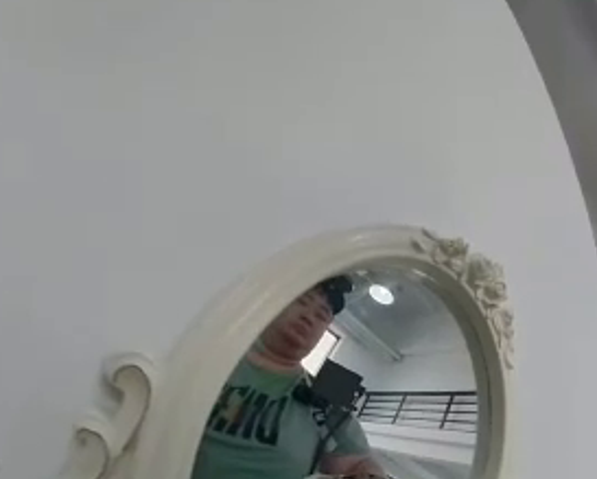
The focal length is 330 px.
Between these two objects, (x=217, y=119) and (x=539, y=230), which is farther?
(x=539, y=230)

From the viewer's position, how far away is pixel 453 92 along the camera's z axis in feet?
2.34

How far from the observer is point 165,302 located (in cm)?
30.9

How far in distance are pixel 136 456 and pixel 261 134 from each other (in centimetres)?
34.9

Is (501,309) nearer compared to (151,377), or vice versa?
(151,377)

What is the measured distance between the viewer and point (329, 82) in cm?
50.6

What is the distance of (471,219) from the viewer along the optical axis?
59.2cm

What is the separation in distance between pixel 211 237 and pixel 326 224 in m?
0.14

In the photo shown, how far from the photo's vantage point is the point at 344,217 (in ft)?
1.41

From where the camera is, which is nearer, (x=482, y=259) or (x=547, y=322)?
(x=482, y=259)

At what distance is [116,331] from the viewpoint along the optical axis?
283 millimetres

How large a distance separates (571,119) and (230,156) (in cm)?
513.1

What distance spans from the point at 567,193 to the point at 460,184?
0.88 metres

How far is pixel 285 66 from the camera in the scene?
47.6cm

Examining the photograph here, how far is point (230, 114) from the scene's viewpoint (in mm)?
410

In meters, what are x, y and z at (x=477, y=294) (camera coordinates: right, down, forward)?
(0.282, 0.076, 0.473)

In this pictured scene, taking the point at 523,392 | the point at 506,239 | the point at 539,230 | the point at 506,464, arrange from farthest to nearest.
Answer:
the point at 539,230, the point at 506,239, the point at 523,392, the point at 506,464

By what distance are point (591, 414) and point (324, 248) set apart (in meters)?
1.14

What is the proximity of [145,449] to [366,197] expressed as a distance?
15.05 inches

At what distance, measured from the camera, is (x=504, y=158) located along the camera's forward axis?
0.77 m

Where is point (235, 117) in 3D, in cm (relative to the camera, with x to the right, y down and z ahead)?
(-7.5, -14.0, 41.1)

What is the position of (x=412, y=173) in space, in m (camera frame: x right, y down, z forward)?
(0.175, -0.113, 0.531)

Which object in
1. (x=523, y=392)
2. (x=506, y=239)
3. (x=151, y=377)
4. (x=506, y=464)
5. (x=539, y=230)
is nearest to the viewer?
(x=151, y=377)
